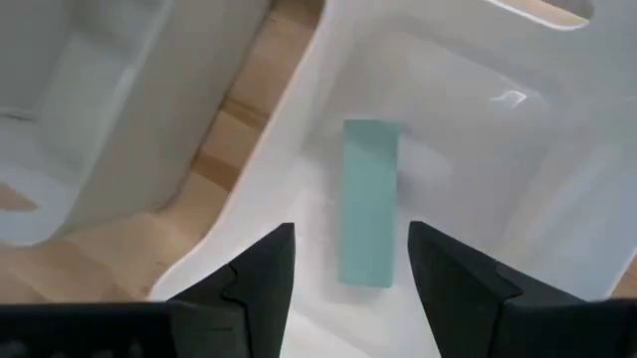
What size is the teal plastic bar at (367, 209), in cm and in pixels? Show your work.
Real size: about 9.3 cm
Endpoints: (363, 285), (373, 120)
Apparent size = sqrt((373 - 363)^2 + (285 - 120)^2) = 165 px
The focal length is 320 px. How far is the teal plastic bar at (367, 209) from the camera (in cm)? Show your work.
Depth = focal length * real size / apparent size = 320 * 9.3 / 165 = 18.0 cm
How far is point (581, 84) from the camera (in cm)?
15.0
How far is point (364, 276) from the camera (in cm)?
18.1
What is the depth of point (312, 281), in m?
0.20
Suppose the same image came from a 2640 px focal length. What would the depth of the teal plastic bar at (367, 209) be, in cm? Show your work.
Depth = focal length * real size / apparent size = 2640 * 9.3 / 165 = 148.8 cm
